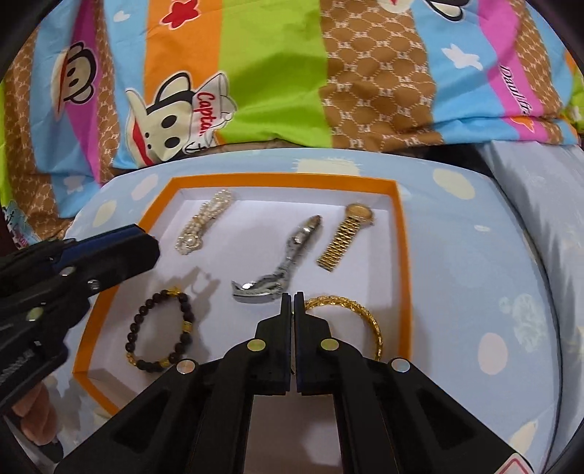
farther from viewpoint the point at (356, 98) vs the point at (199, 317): The point at (356, 98)
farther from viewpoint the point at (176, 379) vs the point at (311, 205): The point at (311, 205)
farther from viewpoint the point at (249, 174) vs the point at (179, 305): The point at (249, 174)
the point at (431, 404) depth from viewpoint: 4.6 centimeters
